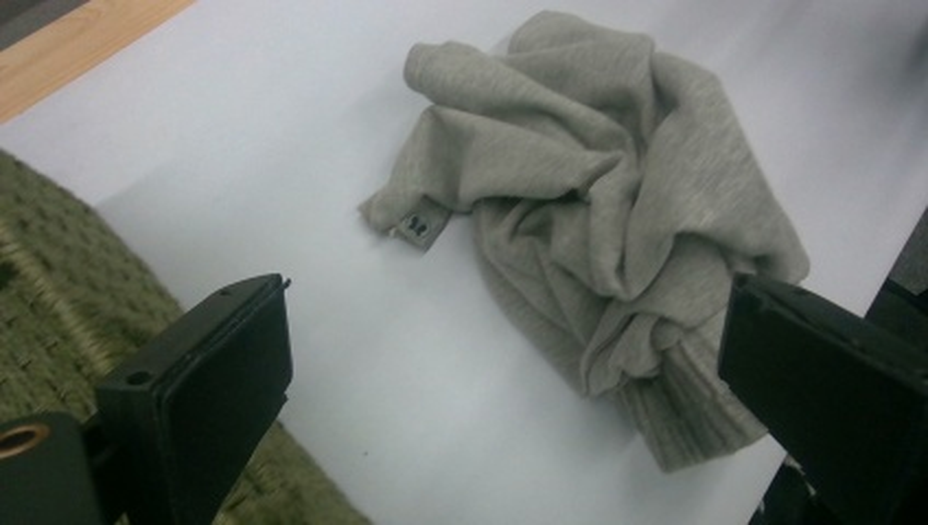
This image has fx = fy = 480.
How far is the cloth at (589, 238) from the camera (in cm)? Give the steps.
Physical size ≈ 15.4 cm
Edges: (518, 324), (720, 82)
Size in pixels = √((720 − 518)² + (324 − 82)²) = 315 px
Distance from the camera = focal length × physical size ÷ size in pixels = 480 × 15.4 ÷ 315 = 23.5 cm
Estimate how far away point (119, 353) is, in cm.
15.2
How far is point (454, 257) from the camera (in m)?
0.289
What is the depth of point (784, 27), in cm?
36.7
